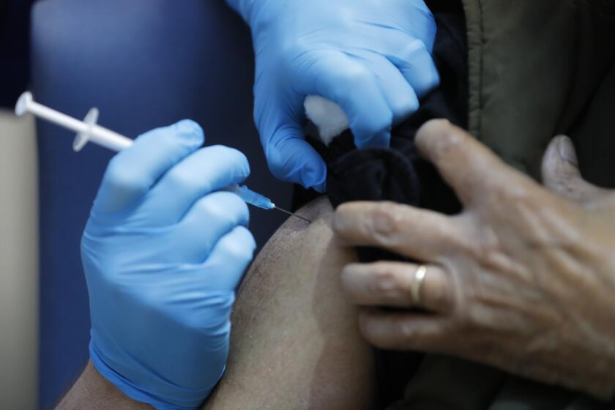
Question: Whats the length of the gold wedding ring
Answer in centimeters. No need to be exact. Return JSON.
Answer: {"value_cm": 2}

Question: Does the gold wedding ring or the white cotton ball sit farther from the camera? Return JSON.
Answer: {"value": "white cotton ball"}

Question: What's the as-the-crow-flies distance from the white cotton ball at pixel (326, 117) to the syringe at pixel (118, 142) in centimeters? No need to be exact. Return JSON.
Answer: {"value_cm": 11}

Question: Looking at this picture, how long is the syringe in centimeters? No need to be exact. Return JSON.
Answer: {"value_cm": 16}

